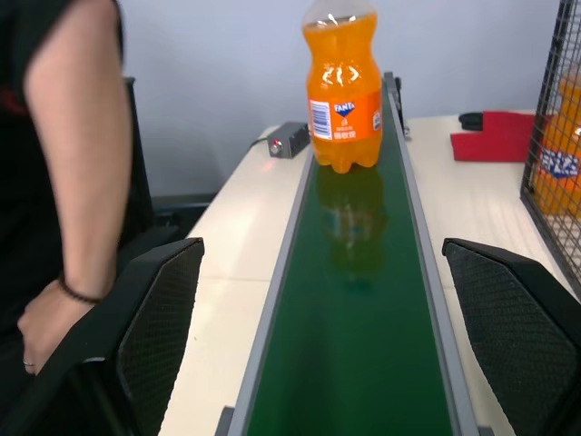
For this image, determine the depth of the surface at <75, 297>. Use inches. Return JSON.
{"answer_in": 13.8}
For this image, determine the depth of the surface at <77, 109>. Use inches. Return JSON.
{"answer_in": 13.0}
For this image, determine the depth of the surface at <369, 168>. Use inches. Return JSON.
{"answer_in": 12.1}
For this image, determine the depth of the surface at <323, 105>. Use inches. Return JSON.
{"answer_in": 11.4}
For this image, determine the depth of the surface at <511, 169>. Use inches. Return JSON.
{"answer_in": 15.7}
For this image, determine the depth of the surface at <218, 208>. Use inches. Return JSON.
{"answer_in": 18.2}
